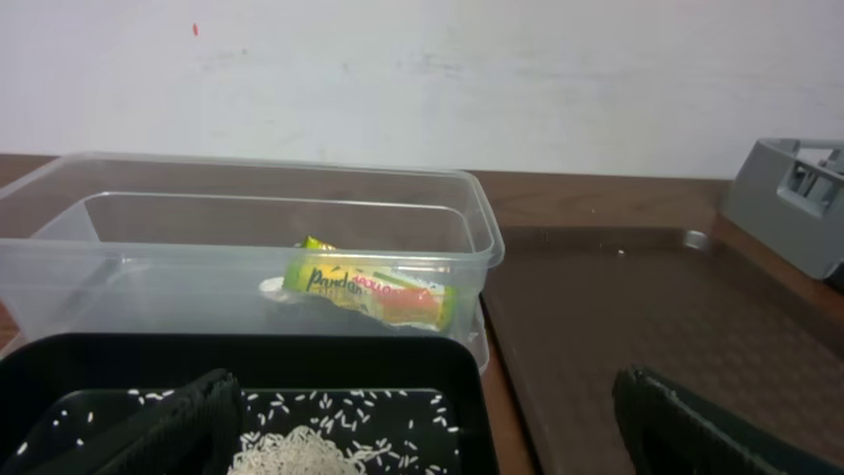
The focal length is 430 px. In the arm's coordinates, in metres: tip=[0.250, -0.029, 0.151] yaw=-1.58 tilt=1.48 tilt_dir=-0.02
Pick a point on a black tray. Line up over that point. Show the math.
Black tray: at (74, 374)
Going straight down, the gripper lands: below the image
Offset right in the image ~ -0.199 m
Offset up in the image ~ 0.113 m
Image right, in the arm's axes = (cos(yaw), sin(yaw)) = (cos(-1.58), sin(-1.58)) = (-0.009, -1.000)
Image up, in the arm's axes = (-sin(yaw), cos(yaw)) = (1.000, -0.009)
Move = offset right * image right + offset up * image up = -0.199 * (-0.009, -1.000) + 0.113 * (1.000, -0.009) = (0.115, 0.198) m
Target = tip + move = (0.250, -0.029) + (0.115, 0.198) = (0.365, 0.169) m
Distance to move = sqrt(0.115**2 + 0.198**2) = 0.229 m
Lined up already (within 0.02 m)? 0.229 >= 0.02, so no
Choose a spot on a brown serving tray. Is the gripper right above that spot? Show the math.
Brown serving tray: at (611, 298)
Going straight down, the gripper lands: below the image
Offset right in the image ~ 0.185 m
Offset up in the image ~ 0.239 m
Image right, in the arm's axes = (cos(yaw), sin(yaw)) = (cos(-1.58), sin(-1.58)) = (-0.009, -1.000)
Image up, in the arm's axes = (-sin(yaw), cos(yaw)) = (1.000, -0.009)
Move = offset right * image right + offset up * image up = 0.185 * (-0.009, -1.000) + 0.239 * (1.000, -0.009) = (0.237, -0.187) m
Target = tip + move = (0.250, -0.029) + (0.237, -0.187) = (0.487, -0.216) m
Distance to move = sqrt(0.237**2 + (-0.187)**2) = 0.302 m
Lined up (within 0.02 m)? 0.302 >= 0.02, so no
